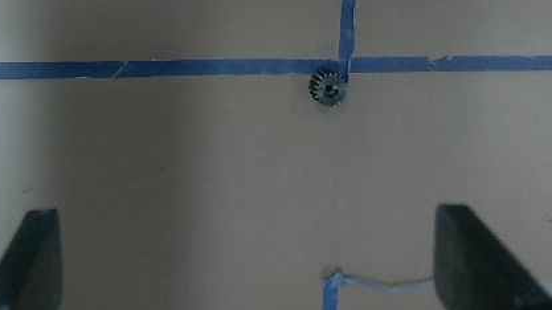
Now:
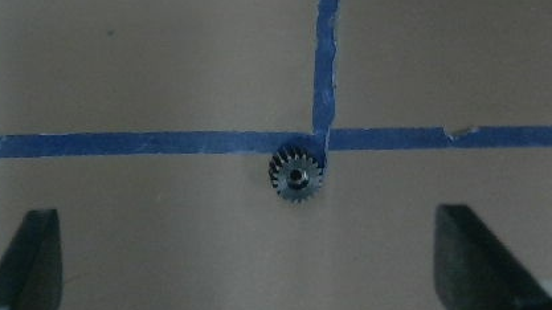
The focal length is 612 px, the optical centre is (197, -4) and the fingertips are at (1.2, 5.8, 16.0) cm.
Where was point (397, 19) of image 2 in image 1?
out of view
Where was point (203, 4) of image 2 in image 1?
out of view
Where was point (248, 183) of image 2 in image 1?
[294, 95]
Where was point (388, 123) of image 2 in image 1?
[391, 54]
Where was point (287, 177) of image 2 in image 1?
[324, 89]
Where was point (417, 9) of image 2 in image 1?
out of view
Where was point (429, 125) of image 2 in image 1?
[418, 55]
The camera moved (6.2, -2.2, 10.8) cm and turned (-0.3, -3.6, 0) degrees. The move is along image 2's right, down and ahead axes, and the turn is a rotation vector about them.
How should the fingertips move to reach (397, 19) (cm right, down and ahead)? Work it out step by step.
In image 1: out of view, so can't triangulate
Depth by eye ≈ 26.3 cm
Right of the camera = (x - centre x) · depth / focal length = (397 - 197) · 26.3 / 612 = 8.6 cm
Down from the camera = (y - centre y) · depth / focal length = (19 - (-4)) · 26.3 / 612 = 1.0 cm
Offset = (right, down, depth) - fingertips = (8.6, 1.0, 26.3) - (1.2, 5.8, 16.0) = (7.4, -4.8, 10.3) cm
Is that point where the fingertips would close? no
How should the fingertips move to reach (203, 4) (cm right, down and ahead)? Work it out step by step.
In image 1: out of view, so can't triangulate
Depth by eye ≈ 25.7 cm
Right of the camera = (x - centre x) · depth / focal length = (203 - 197) · 25.7 / 612 = 0.3 cm
Down from the camera = (y - centre y) · depth / focal length = (4 - (-4)) · 25.7 / 612 = 0.3 cm
Offset = (right, down, depth) - fingertips = (0.3, 0.3, 25.7) - (1.2, 5.8, 16.0) = (-0.9, -5.5, 9.7) cm
Is that point where the fingertips would close? no
